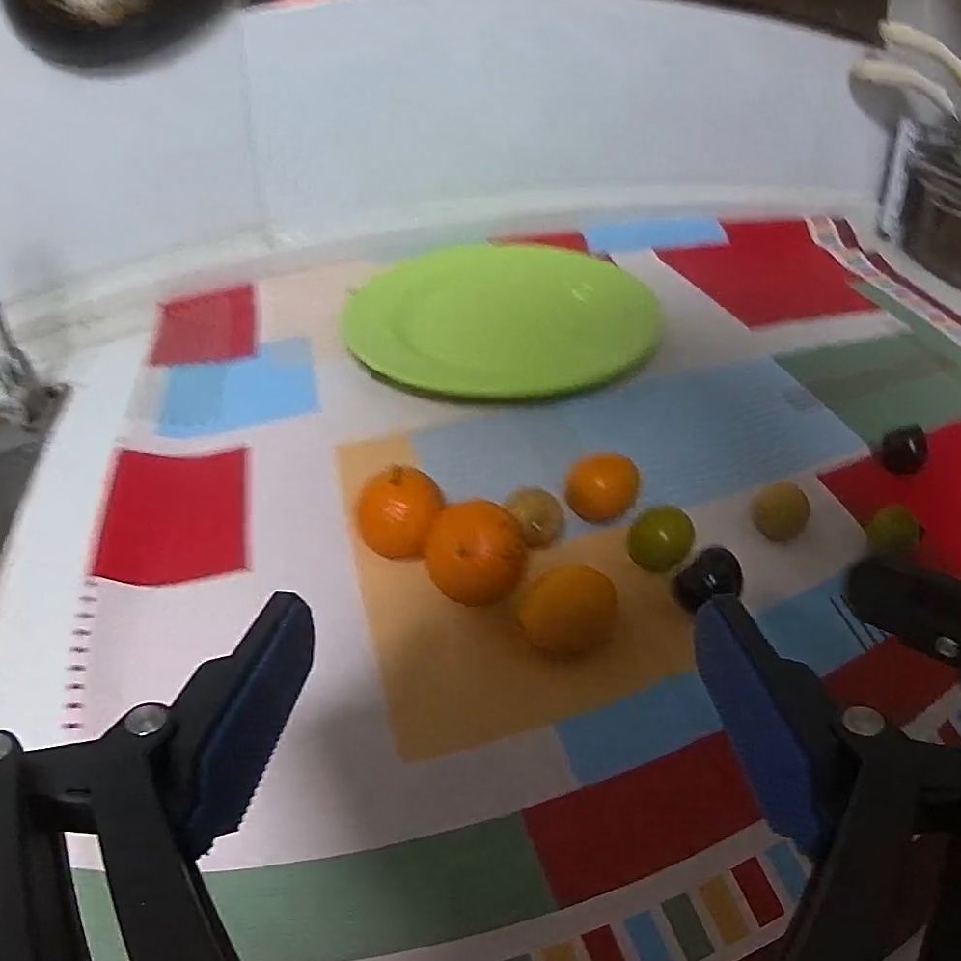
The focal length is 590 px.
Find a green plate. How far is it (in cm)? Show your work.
Pixel: (464, 322)
Endpoints: (341, 319), (660, 325)
Size in the image = √((660 − 341)² + (325 − 319)²) = 319 px
Real size ≈ 21.6 cm
Depth = focal length × real size ÷ size in the image = 590 × 21.6 ÷ 319 = 39.9 cm
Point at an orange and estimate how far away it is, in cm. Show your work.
Pixel: (475, 549)
Endpoints: (462, 502), (487, 604)
Size in the image = √((487 − 462)² + (604 − 502)²) = 105 px
Real size ≈ 4.1 cm
Depth = focal length × real size ÷ size in the image = 590 × 4.1 ÷ 105 = 23.0 cm
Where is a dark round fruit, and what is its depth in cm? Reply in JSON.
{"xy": [711, 575], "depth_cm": 21.9}
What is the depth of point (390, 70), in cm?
39.7
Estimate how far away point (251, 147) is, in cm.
40.1
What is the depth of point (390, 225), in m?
0.475
